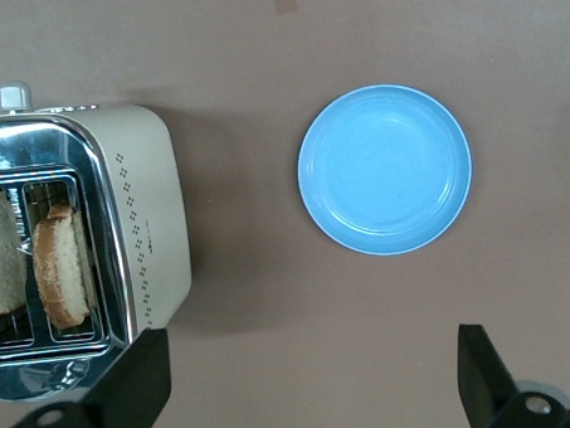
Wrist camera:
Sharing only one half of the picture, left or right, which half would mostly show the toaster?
left
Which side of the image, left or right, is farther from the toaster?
right
